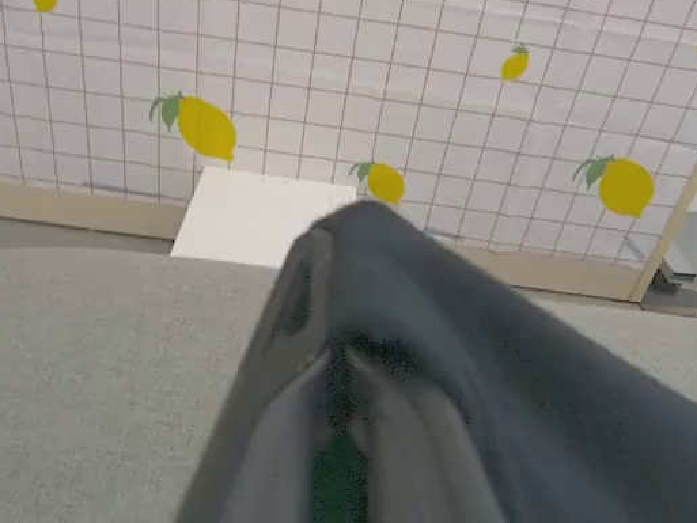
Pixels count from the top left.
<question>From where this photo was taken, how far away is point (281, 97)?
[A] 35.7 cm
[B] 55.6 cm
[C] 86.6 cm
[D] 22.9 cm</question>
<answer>C</answer>
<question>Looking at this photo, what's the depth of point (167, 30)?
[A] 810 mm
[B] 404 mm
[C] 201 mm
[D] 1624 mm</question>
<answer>A</answer>
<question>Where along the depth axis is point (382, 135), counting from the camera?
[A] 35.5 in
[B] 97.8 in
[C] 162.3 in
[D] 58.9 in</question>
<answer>A</answer>
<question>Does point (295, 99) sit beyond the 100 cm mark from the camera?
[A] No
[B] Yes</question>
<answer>A</answer>
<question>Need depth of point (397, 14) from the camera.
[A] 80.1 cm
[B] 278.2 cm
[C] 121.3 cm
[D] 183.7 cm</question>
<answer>A</answer>
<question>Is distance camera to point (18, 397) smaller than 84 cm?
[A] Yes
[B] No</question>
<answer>A</answer>
